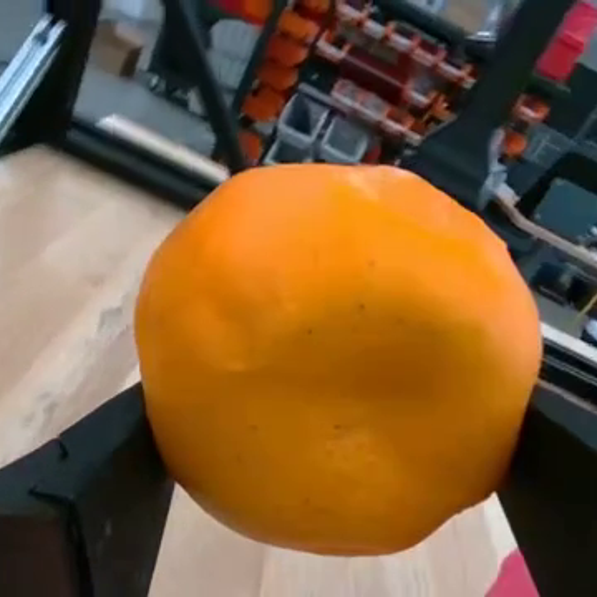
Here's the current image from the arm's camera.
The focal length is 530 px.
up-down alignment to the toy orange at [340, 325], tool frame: up 0.028 metres
